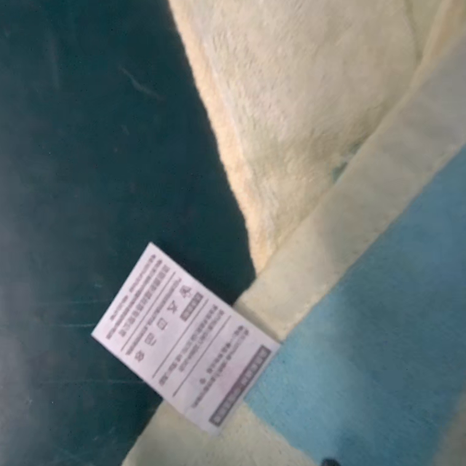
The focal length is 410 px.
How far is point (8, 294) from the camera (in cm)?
11.1
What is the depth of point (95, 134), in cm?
11.1
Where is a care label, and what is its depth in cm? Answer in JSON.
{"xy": [184, 336], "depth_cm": 11.6}
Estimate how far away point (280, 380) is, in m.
0.119
